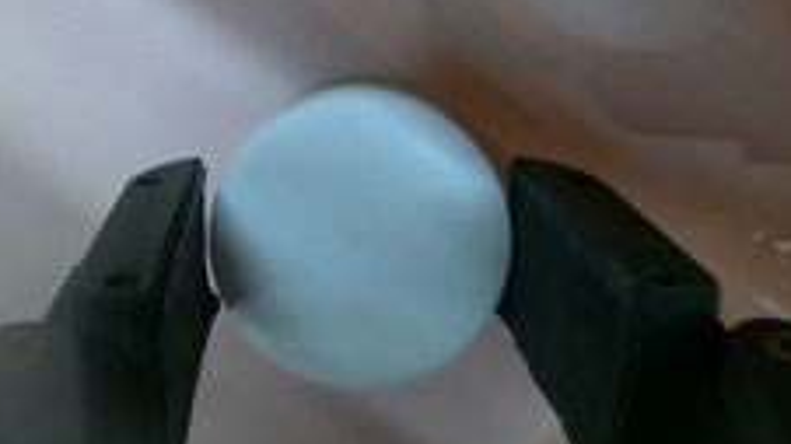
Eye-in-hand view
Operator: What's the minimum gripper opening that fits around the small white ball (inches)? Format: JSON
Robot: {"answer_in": 1.4}
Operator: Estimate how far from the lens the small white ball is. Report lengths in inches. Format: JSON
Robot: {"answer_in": 3.5}
